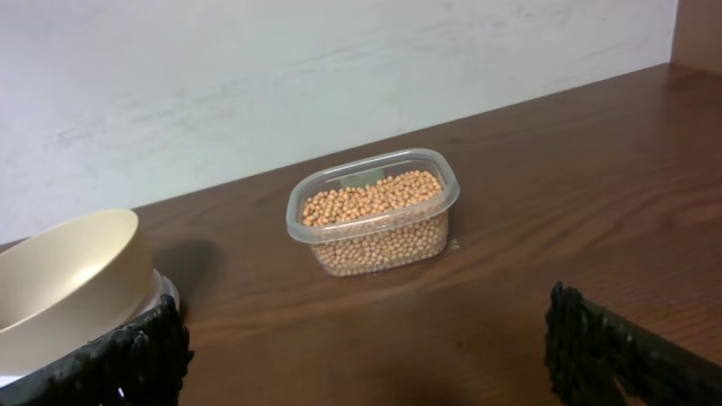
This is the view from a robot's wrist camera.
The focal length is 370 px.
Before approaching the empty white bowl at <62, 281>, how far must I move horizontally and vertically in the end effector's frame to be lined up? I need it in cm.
Move 31.1 centimetres left and 16.3 centimetres down.
